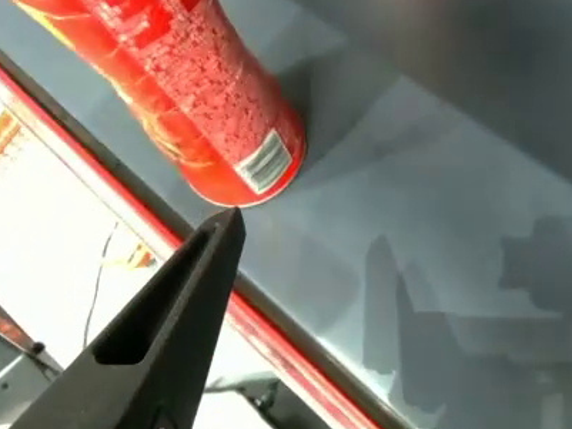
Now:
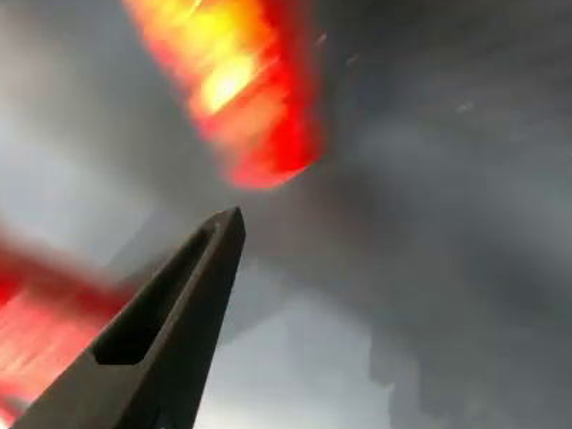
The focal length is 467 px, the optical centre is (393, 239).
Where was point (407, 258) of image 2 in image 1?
[539, 73]
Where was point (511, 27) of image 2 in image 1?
out of view
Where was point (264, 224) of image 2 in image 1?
[377, 25]
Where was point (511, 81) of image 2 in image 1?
out of view
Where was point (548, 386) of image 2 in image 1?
out of view
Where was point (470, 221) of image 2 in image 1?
out of view
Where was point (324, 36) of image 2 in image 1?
out of view
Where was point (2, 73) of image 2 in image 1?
out of view
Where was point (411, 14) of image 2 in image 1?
out of view
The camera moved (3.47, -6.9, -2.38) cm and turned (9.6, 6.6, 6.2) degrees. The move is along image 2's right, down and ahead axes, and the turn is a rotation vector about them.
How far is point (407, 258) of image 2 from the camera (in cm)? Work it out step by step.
In image 1: (539, 73)
Lens distortion: small
With the camera's turn undone = (539, 73) rotated by (-9.6, -6.6, -6.2) degrees = (463, 149)
Shift in y = 149 - 258 = -109 px
Pixels from centre = 149 - 239 = -90 px
Depth = (focal length * move down - pixels from centre * move ahead) / shift = (467 * (-6.9) - (-90) * (-2.38)) / (-109) = (-3222.3 - 214.2) / (-109) = -3436.5 / (-109) = 31.5 cm
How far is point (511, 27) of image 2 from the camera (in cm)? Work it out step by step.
In image 1: out of view, so can't triangulate
Estimated depth ≈ 26.7 cm
